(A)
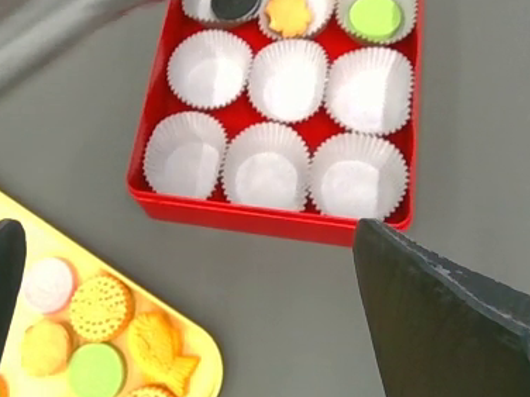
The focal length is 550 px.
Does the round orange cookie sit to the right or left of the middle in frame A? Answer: Left
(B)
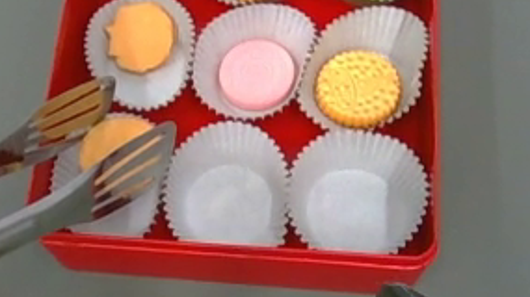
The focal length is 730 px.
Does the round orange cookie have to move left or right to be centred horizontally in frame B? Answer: Left
